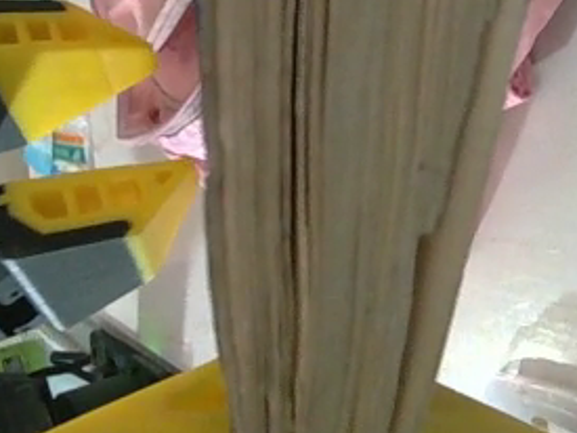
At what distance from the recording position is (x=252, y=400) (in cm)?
6.4

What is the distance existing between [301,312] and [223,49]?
20mm

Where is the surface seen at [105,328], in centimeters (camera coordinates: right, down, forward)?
(-14.8, 8.9, 68.9)

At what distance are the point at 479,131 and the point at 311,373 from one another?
0.021 metres

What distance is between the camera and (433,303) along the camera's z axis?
64 millimetres

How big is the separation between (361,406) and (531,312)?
0.263 meters

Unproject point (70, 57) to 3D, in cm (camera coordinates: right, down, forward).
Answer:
(-7.7, -5.6, 28.5)

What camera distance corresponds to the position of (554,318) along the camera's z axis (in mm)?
304

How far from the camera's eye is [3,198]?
24.5 centimetres

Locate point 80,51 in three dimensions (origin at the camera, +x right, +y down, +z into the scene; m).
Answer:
(-0.073, -0.058, 0.285)

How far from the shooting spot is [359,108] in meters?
0.057

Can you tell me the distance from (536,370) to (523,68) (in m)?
0.113

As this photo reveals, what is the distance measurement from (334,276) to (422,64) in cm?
1.6

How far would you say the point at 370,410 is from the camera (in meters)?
0.064

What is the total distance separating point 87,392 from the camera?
0.587 metres

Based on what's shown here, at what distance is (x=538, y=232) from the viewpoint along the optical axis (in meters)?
0.302

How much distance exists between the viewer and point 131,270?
26.5cm

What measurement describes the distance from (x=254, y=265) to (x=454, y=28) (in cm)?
2.2
